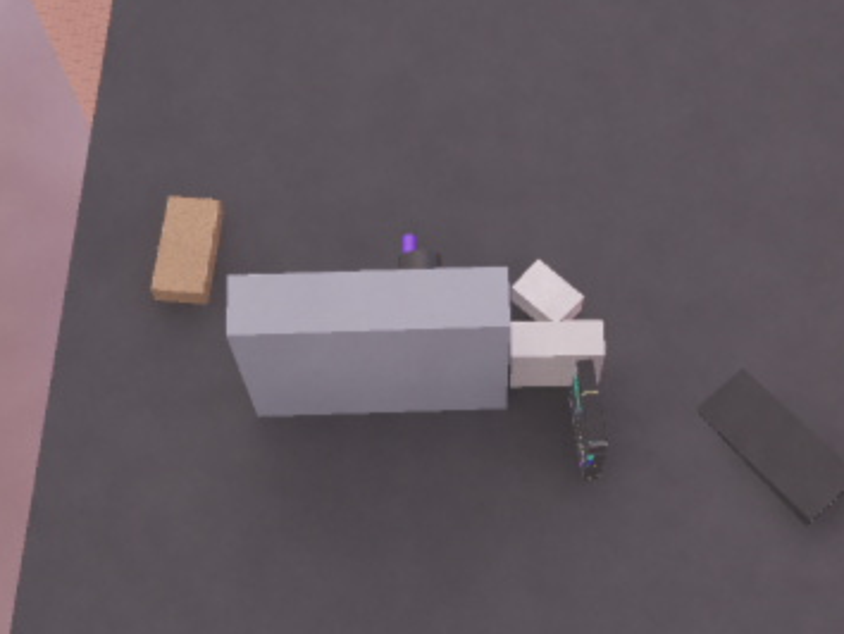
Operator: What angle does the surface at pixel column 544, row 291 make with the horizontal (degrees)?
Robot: Around 1 degree
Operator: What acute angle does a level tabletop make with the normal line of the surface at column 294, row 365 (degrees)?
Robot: Around 0 degrees
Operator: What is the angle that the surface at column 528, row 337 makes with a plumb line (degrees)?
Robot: Around 90 degrees
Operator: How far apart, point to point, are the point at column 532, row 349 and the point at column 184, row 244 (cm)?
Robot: Around 28 cm
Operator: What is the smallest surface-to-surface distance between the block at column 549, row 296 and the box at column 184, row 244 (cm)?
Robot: Around 23 cm
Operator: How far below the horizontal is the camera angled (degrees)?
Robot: Around 68 degrees
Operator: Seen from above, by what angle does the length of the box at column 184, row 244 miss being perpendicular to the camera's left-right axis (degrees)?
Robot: Around 10 degrees
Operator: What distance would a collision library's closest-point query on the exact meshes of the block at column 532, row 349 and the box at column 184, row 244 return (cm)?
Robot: Around 23 cm
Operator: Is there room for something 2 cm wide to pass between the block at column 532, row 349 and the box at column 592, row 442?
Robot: No
